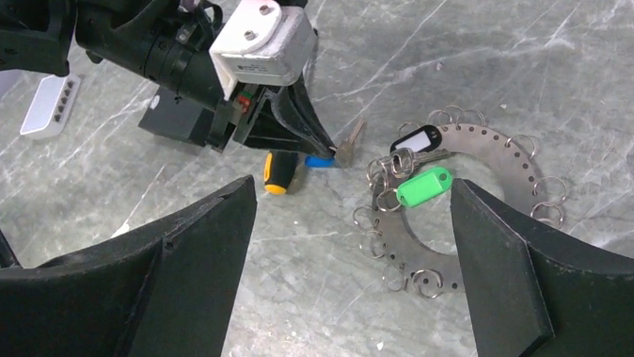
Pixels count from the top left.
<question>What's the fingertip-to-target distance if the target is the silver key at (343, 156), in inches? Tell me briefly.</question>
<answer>Looks like 9.8 inches.</answer>
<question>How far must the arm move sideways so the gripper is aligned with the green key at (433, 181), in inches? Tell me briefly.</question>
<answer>Probably 2.3 inches right.</answer>
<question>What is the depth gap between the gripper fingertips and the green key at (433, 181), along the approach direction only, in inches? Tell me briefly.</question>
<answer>Around 4.4 inches forward.</answer>
